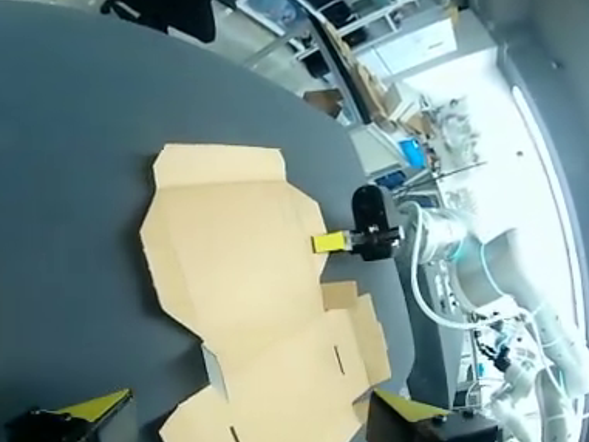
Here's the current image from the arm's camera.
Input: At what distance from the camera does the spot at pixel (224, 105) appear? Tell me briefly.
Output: Looks like 0.4 m.
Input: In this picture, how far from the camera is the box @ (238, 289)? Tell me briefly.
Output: 0.3 m from the camera.
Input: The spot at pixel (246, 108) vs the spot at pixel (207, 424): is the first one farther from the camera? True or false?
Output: True.
